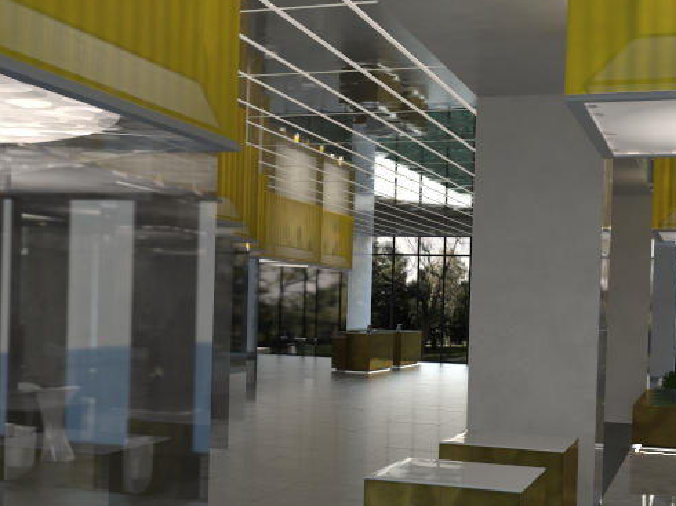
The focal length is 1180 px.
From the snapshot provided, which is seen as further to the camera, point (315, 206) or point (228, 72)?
point (315, 206)

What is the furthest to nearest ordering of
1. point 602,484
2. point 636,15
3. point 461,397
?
point 461,397, point 602,484, point 636,15

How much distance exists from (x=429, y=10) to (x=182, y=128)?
345cm

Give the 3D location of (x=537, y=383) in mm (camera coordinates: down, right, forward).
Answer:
(1701, 2529, 15500)

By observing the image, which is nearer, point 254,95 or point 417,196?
point 254,95

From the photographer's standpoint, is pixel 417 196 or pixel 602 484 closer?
pixel 602 484

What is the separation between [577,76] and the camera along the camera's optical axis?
894 cm

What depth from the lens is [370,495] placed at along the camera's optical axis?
32.2 feet

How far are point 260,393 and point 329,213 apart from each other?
35.8ft

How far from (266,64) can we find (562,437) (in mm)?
6570

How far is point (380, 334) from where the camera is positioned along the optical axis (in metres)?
46.8

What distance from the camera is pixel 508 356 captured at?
1562cm

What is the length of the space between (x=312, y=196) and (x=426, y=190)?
4.12 m

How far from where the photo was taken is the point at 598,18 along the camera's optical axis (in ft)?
29.2

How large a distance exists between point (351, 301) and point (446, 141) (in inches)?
1172

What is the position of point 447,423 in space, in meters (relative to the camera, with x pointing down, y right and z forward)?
(3.82, 2.39, 26.48)

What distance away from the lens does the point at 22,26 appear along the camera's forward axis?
6.76 meters

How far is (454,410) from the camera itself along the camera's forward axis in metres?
30.1

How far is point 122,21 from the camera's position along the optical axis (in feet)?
26.1

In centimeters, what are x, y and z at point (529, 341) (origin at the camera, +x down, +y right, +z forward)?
(115, 243, 1556)

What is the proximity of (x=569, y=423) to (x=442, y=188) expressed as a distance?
60.7ft

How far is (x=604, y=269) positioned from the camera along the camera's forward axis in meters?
16.0

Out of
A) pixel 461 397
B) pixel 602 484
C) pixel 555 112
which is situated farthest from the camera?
pixel 461 397
